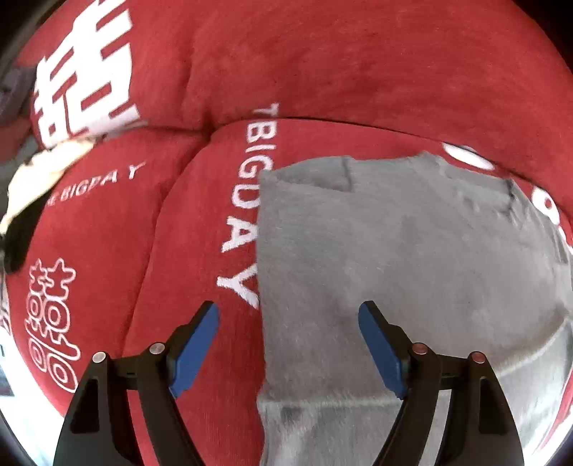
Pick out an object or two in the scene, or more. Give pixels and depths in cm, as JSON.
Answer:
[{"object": "red sofa cover", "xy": [322, 65], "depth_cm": 14.5}, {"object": "small grey garment", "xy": [394, 258], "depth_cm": 14.2}]

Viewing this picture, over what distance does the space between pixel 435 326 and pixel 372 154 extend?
0.165 meters

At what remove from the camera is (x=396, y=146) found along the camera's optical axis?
0.197m

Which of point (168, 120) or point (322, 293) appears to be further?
point (168, 120)

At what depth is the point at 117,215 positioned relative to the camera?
0.203 metres

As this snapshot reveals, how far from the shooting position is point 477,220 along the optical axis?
15.3cm

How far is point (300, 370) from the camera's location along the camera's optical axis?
112 millimetres

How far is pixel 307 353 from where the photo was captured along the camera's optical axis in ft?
0.382

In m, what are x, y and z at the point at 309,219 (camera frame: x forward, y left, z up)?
(0.158, -0.016, 0.018)

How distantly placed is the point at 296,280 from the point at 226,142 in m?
0.190

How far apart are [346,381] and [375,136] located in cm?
22.4

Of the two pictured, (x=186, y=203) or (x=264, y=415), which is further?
(x=186, y=203)

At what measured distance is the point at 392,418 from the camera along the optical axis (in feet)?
0.295

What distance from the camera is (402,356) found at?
0.065 metres

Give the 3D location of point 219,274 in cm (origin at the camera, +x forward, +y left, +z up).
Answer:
(16.3, 5.3, -2.3)

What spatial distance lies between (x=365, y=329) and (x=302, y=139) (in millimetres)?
187

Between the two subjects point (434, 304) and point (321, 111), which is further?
point (321, 111)

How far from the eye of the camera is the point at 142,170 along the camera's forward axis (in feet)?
0.747
